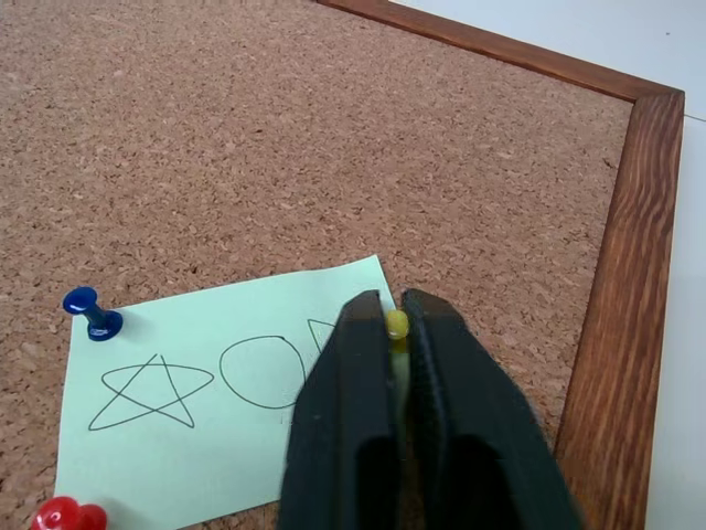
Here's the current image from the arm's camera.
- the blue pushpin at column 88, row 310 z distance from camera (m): 0.091
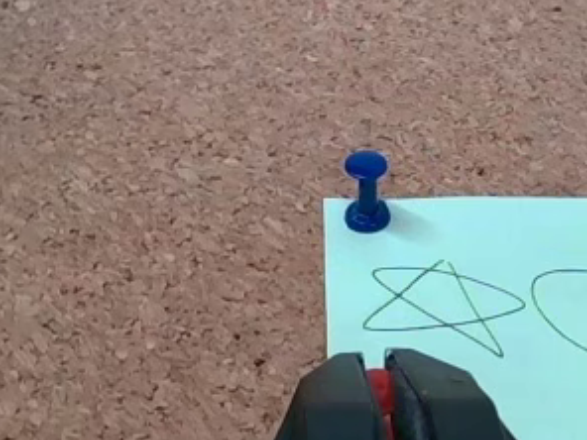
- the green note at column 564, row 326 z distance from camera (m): 0.117
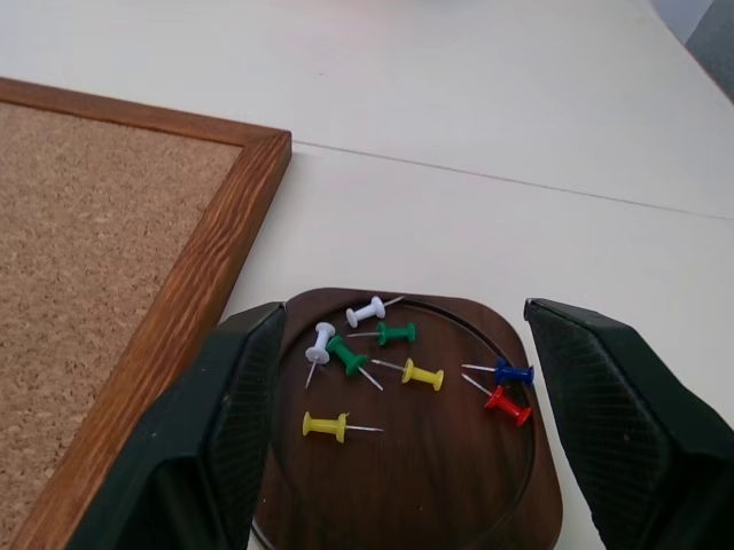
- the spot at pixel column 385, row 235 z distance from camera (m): 0.212
